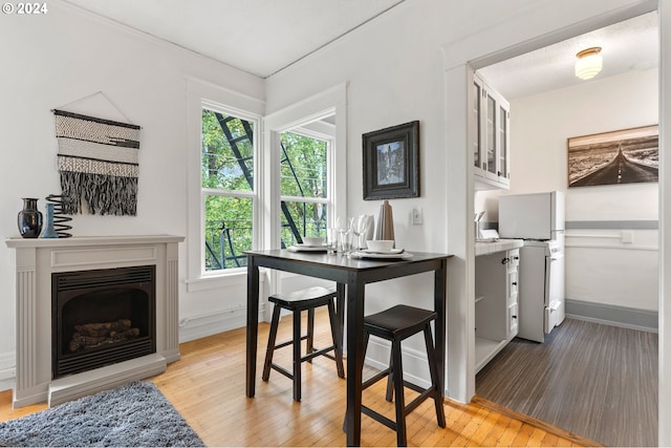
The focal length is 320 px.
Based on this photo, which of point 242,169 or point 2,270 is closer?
point 2,270

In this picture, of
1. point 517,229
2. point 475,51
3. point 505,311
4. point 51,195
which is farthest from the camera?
point 517,229

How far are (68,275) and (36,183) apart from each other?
2.50 feet

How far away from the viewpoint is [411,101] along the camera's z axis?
2258 mm

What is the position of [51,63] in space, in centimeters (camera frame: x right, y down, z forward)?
(-209, -118, 236)

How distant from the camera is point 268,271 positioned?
11.8 feet

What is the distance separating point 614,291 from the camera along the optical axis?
11.4ft

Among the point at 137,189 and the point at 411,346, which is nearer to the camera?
the point at 411,346

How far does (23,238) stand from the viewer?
2029 mm

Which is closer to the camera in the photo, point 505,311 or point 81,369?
point 81,369

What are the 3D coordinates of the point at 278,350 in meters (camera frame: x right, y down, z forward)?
(-0.50, 1.10, 2.78)

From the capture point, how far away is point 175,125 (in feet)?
9.74

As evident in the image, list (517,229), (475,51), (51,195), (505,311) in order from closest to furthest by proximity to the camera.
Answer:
(475,51), (51,195), (505,311), (517,229)

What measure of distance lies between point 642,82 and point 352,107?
10.3 ft

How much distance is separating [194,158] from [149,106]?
562mm

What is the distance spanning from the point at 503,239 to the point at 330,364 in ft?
7.26

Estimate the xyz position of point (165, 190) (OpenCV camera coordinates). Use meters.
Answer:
(-1.55, -0.31, 2.91)

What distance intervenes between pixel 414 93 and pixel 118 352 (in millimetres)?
2799

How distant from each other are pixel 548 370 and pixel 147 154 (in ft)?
12.1

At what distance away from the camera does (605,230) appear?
3.53 metres

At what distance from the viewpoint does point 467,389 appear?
1.96 m

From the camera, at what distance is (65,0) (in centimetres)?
236

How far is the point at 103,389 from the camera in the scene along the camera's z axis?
2076mm
